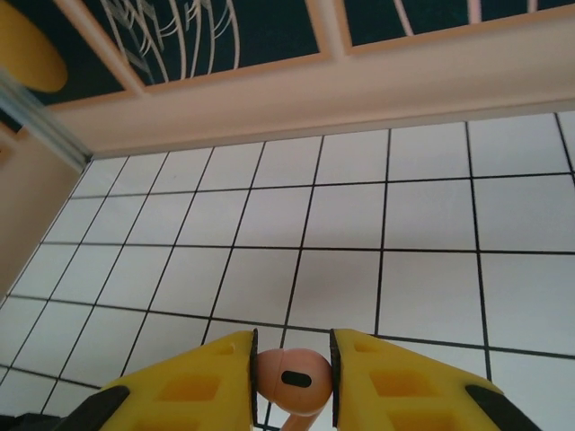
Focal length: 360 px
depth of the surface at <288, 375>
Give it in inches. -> 3.4
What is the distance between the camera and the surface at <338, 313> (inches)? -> 15.2
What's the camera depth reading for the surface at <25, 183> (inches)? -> 27.1
